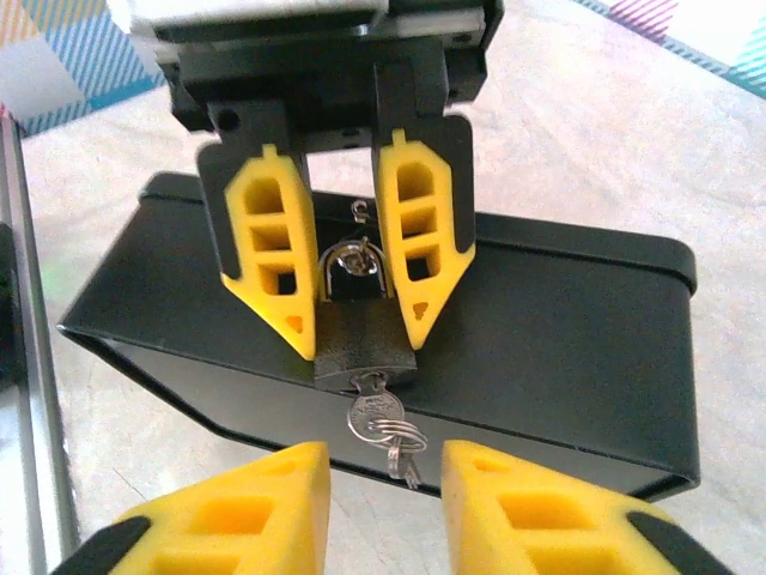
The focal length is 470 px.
In this gripper-camera view, which is closer to the fingertips: the black box at <576, 324> or the key at <378, 412>?
the key

Please identify whether the padlock at <365, 343> or the silvery shackle at <324, 266> is farther from the gripper's fingertips.
the silvery shackle

